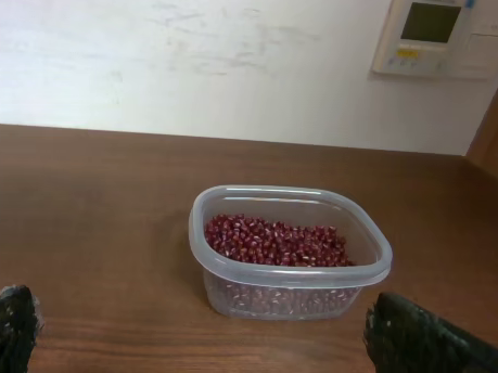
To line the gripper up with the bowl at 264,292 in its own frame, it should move 4 centimeters to the right and 12 centimeters down.
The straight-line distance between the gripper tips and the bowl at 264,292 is 18 centimeters.
